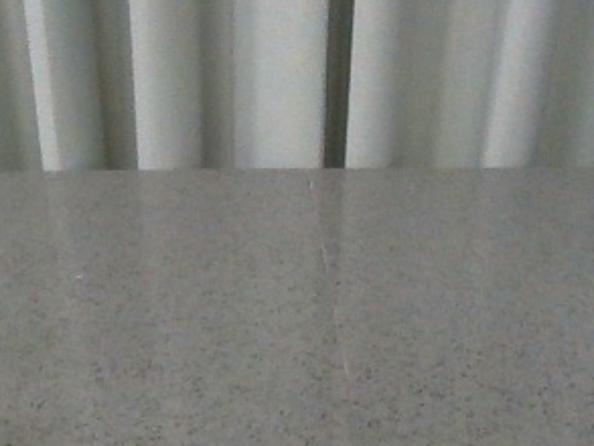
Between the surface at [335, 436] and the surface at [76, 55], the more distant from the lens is the surface at [76, 55].
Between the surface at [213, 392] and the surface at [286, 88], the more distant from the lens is the surface at [286, 88].
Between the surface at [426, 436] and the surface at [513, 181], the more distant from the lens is the surface at [513, 181].
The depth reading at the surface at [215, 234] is fifty-six centimetres.
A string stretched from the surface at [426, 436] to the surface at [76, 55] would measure forty-five centimetres.
